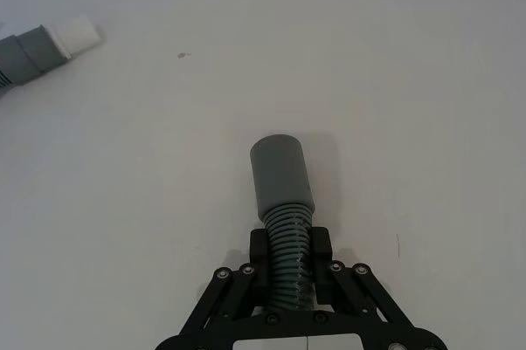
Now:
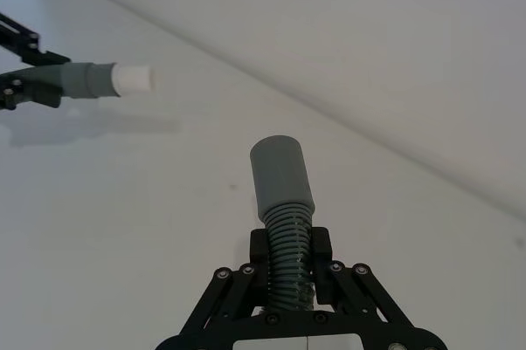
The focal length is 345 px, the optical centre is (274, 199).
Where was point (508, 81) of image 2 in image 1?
out of view
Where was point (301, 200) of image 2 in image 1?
moved
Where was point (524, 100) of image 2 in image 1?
out of view
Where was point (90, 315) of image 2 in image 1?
[35, 245]
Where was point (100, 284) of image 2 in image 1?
[37, 208]
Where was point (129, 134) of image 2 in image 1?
[20, 23]
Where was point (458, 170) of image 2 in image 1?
out of view
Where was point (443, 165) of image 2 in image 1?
out of view
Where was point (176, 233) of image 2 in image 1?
[111, 124]
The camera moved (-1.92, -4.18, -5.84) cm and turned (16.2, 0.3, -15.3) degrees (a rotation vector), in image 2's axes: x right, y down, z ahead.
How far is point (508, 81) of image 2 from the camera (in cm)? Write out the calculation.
Match in image 1: out of view, so can't triangulate
Depth by eye: about 26.7 cm
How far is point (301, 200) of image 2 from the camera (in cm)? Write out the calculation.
Match in image 1: it moved, so can't triangulate
Depth by eye: about 17.6 cm
